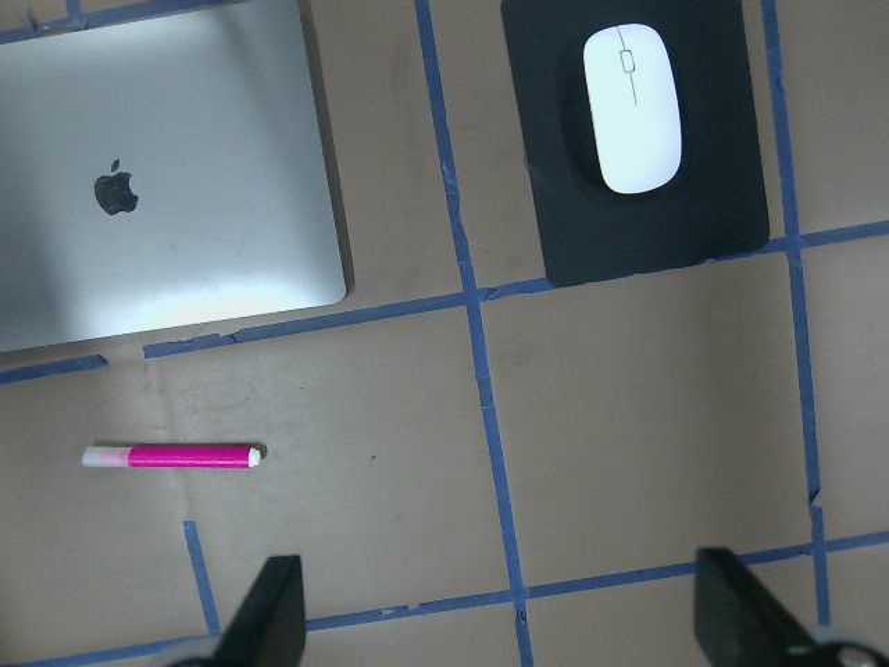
Prompt: How far is the mouse at 631,86 from the fingertips, broken down into sideways, up-down and forward-back (cm)? Round it. Use signs: + is right and up and forward.
Response: (11, 19, 29)

